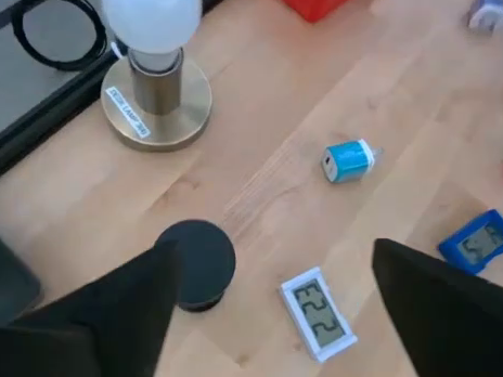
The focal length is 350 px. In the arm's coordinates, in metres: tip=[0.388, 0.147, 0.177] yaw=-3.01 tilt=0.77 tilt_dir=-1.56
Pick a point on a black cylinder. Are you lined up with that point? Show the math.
Black cylinder: pixel (195, 265)
Going straight down, the gripper lands at: (229, 305)
Gap right in the picture ≈ -0.027 m
Gap up in the picture ≈ 0.012 m
Picture right, in the arm's axes = (cos(yaw), sin(yaw)) = (cos(-3.01), sin(-3.01)) = (-0.991, -0.131)
Picture up, in the arm's axes = (-sin(yaw), cos(yaw)) = (0.131, -0.991)
Move = gap right × picture right + gap up × picture up = -0.027 × (-0.991, -0.131) + 0.012 × (0.131, -0.991) = (0.028, -0.008) m
New position = tip + move = (0.388, 0.147) + (0.028, -0.008) = (0.416, 0.139) m
Length of the move = √(0.028² + (-0.008)²) = 0.029 m
Lined up (within 0.02 m)? 0.029 ≥ 0.02, so no
